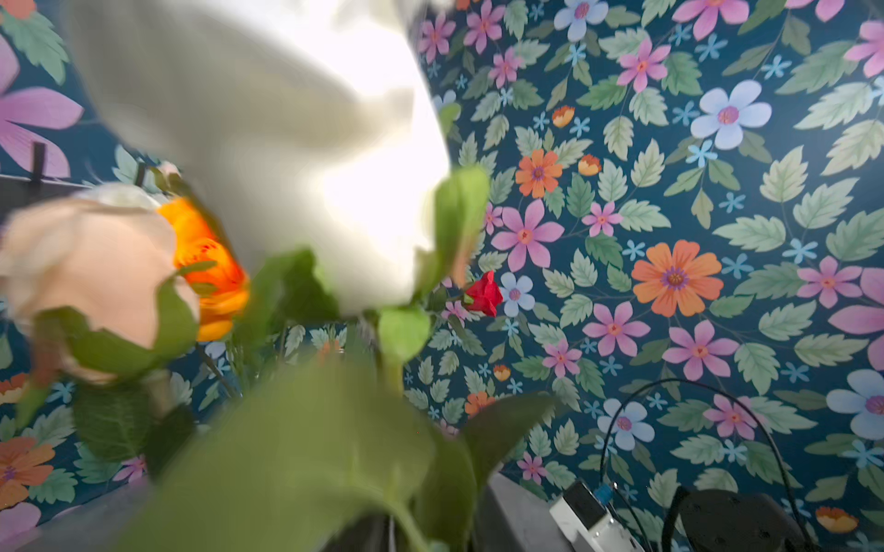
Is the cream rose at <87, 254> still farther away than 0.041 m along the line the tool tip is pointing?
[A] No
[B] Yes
A

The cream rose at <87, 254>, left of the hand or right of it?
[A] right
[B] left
B

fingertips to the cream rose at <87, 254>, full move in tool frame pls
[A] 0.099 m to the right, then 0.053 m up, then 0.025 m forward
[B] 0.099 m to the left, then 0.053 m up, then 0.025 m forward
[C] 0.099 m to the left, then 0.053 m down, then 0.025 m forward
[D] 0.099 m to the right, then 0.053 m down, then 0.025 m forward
B

